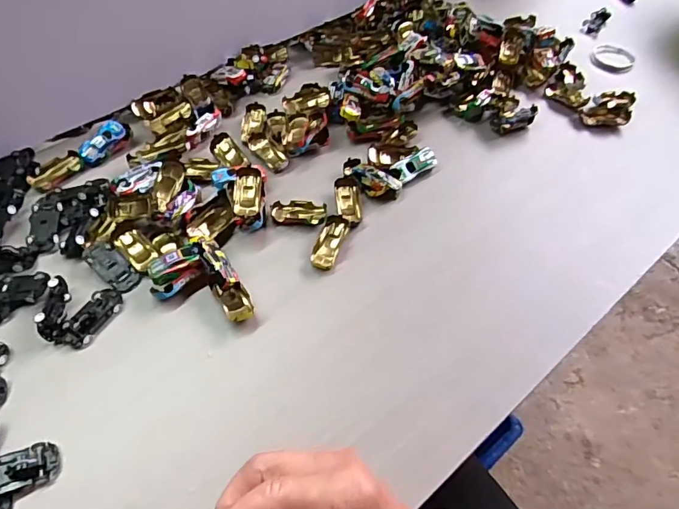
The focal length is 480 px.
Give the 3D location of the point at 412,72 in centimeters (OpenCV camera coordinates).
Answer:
(9.9, -24.6, 64.4)

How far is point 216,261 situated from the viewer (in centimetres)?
47.0

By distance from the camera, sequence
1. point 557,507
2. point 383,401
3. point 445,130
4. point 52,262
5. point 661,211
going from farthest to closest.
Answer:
1. point 557,507
2. point 445,130
3. point 661,211
4. point 52,262
5. point 383,401

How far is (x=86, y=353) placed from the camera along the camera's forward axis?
44.4 centimetres

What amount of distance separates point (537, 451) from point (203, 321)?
0.93 meters

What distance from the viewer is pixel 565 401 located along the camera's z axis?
3.828 ft

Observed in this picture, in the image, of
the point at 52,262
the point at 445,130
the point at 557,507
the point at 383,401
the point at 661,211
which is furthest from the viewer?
the point at 557,507

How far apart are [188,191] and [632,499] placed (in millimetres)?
1154

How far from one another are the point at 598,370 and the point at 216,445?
1.12 metres

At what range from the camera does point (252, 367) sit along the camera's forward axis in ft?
1.43

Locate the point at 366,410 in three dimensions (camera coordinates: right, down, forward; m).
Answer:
(0.024, 0.140, 0.428)

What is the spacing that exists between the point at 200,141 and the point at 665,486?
1.23 m

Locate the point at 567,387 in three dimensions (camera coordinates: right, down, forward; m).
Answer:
(0.562, 0.329, 1.181)

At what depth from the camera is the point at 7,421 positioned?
1.323ft

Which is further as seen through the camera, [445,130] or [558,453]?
[558,453]

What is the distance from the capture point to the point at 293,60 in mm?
735

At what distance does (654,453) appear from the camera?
1126mm

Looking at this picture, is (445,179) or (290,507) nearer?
(290,507)

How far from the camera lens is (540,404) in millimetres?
1159

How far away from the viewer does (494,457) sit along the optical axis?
0.69 meters

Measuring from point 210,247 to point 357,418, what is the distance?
21.8 centimetres

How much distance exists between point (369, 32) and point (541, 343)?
552 mm

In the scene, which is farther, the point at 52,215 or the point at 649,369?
the point at 649,369
